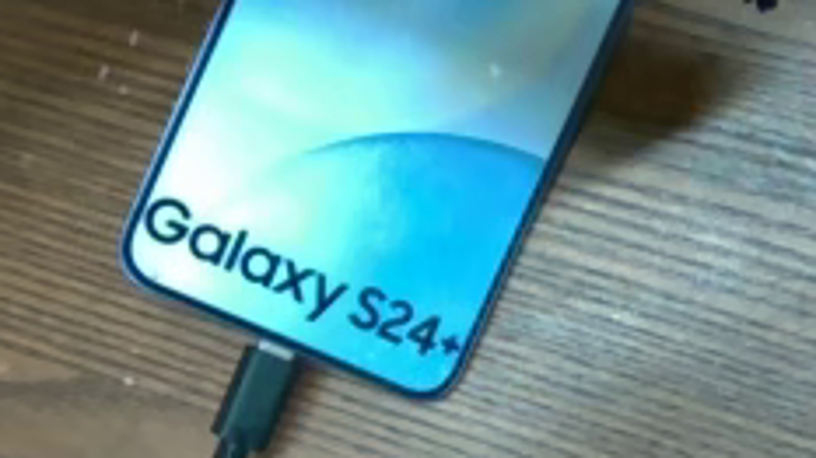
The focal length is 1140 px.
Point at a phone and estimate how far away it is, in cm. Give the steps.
Location: (383, 106)
Endpoints: (205, 51), (539, 195)
Size in the image = √((539 - 205)² + (195 - 51)²) = 364 px
Physical size ≈ 7.8 cm
Depth = focal length × physical size / size in the image = 1140 × 7.8 / 364 = 24.4 cm
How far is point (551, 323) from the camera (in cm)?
24.4
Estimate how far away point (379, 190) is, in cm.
24.0
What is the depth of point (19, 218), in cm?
27.0
